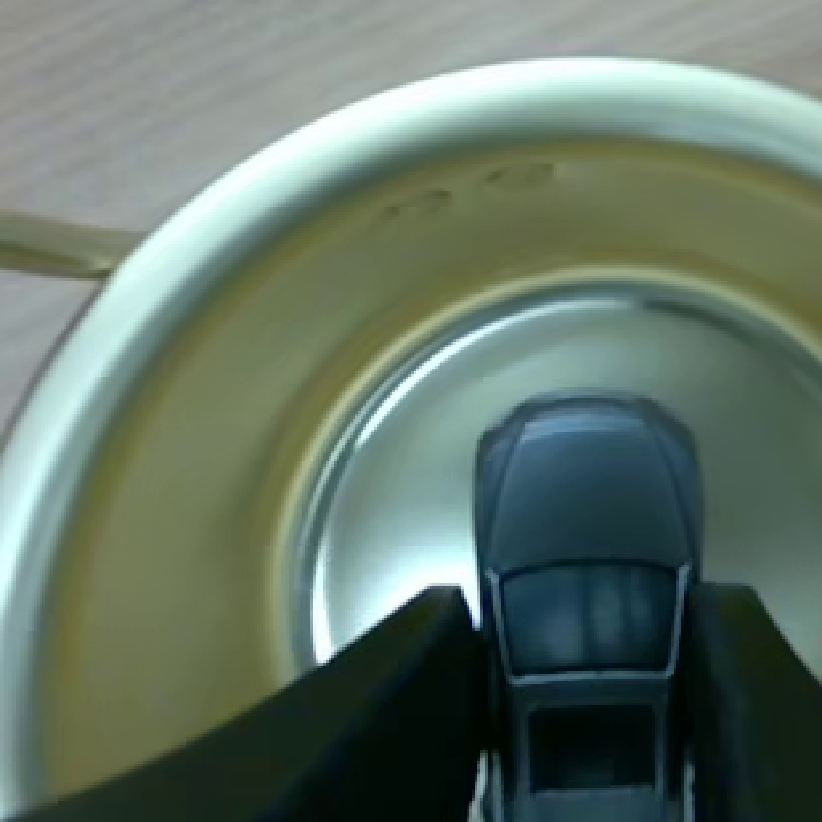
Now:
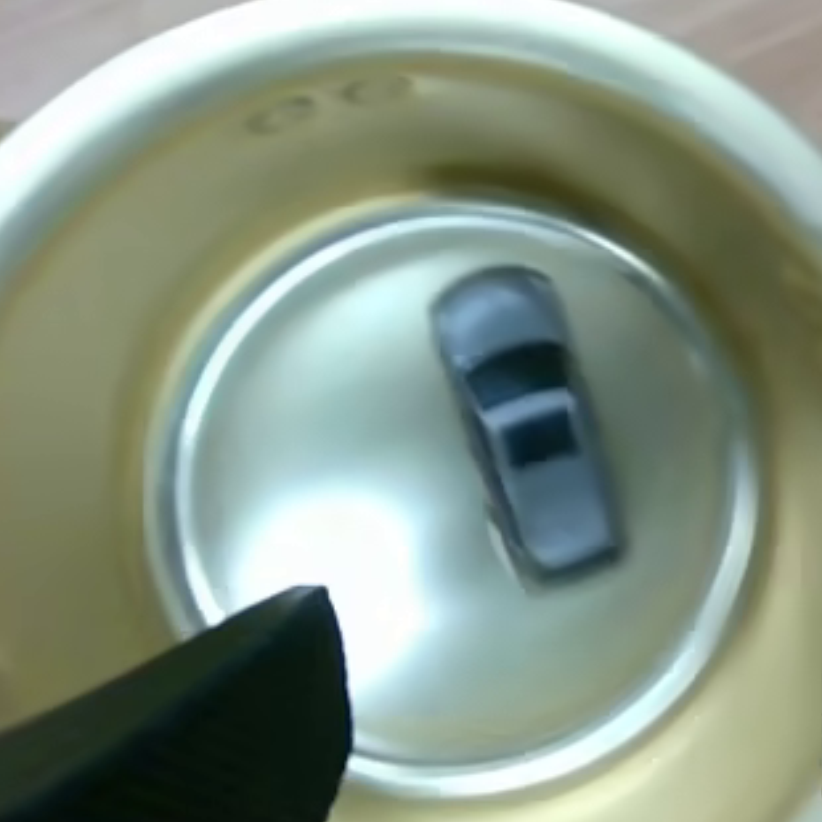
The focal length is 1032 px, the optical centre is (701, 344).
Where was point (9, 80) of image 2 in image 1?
[137, 172]
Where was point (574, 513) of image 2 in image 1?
hidden
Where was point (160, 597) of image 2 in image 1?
hidden
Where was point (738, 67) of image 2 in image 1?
out of view
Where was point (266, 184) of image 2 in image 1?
[397, 276]
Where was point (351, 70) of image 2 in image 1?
[488, 157]
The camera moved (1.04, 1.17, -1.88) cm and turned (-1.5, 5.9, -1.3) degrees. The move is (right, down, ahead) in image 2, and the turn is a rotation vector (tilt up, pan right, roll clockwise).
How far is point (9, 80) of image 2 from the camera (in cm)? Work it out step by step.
In image 1: (137, 172)
Lens distortion: too large to triangulate
Estimated depth ≈ 20.5 cm
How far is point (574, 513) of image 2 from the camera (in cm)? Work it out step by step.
In image 1: hidden, so can't triangulate
Estimated depth ≈ 21.4 cm
